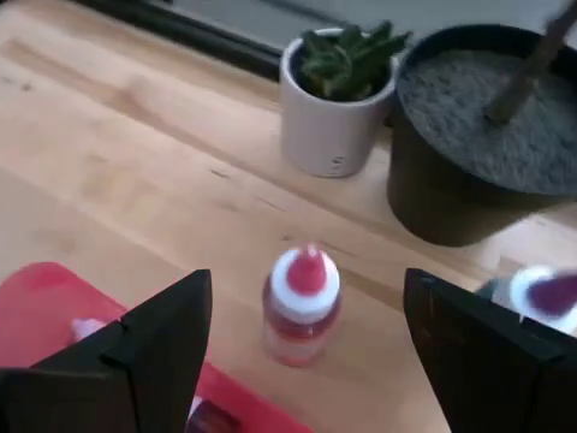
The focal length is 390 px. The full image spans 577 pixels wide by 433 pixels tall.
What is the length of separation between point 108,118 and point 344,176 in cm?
19.9

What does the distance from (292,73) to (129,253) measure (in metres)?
0.160

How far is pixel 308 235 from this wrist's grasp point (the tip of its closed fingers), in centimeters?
16.2

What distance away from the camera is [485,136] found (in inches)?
8.28

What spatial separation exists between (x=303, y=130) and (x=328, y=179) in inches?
1.97

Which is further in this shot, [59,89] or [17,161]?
[59,89]

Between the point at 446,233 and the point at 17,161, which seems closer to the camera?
the point at 446,233

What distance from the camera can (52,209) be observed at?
0.894 ft

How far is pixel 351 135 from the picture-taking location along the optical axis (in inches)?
9.88

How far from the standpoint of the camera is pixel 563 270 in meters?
0.266

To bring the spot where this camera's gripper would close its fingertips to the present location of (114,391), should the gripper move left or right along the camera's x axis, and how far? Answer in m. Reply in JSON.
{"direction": "left", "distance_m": 0.032}

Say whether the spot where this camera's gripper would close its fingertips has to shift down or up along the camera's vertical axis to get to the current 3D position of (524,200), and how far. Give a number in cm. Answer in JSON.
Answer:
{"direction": "up", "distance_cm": 2.6}

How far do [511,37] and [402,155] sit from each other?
0.339 feet

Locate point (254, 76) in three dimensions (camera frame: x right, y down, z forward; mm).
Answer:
(-31, -125, 347)

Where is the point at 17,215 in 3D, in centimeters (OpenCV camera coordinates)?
(-19.3, 0.0, 26.9)

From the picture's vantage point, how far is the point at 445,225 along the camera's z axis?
23.9 centimetres

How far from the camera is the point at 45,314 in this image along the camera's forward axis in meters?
0.203

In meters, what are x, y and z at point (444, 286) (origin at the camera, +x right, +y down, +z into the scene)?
(0.036, 0.016, 0.092)

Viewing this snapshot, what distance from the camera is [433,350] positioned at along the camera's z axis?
9.1 centimetres

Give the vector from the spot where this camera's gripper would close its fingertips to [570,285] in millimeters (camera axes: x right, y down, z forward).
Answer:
(91, 5, 29)

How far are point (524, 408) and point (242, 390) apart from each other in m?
0.179

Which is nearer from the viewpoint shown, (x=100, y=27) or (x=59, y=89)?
(x=59, y=89)

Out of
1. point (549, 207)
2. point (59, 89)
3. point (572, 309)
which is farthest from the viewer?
point (59, 89)

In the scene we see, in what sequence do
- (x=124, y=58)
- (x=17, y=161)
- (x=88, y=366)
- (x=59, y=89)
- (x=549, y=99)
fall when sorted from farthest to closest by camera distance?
1. (x=124, y=58)
2. (x=59, y=89)
3. (x=17, y=161)
4. (x=549, y=99)
5. (x=88, y=366)

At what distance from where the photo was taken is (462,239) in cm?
25.3

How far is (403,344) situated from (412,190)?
3.65 inches

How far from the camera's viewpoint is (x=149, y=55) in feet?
1.169
